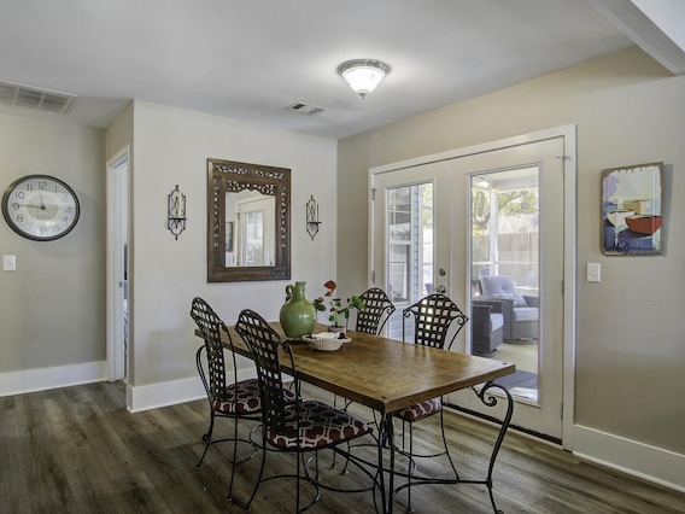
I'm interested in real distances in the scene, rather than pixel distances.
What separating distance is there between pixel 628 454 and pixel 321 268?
2978 mm

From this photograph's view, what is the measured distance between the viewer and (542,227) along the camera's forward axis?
124 inches

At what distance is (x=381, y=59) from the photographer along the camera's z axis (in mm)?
2869

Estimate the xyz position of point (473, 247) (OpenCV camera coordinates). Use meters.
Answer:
(1.01, -0.07, 3.57)

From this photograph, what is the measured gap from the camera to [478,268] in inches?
140

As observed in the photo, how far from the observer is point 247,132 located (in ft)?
13.9

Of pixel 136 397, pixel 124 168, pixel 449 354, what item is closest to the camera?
pixel 449 354

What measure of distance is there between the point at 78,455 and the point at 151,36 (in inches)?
100

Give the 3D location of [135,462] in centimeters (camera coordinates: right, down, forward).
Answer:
(-124, 123, 271)

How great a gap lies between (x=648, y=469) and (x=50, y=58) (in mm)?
4324

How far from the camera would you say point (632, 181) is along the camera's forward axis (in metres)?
2.70

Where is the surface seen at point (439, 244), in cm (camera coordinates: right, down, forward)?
(80, -10, 380)

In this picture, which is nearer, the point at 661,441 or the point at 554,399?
the point at 661,441

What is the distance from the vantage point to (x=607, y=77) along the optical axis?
2825mm

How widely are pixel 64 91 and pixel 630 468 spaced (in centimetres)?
455

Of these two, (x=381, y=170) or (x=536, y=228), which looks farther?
(x=381, y=170)

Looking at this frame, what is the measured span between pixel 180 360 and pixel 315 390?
4.00ft

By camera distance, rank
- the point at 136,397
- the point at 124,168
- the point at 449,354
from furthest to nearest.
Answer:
the point at 124,168, the point at 136,397, the point at 449,354

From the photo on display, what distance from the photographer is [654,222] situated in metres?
2.61

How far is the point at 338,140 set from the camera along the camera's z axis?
4888 millimetres

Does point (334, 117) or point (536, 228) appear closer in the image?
point (536, 228)

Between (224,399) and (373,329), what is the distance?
4.06ft

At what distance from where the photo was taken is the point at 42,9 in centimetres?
225
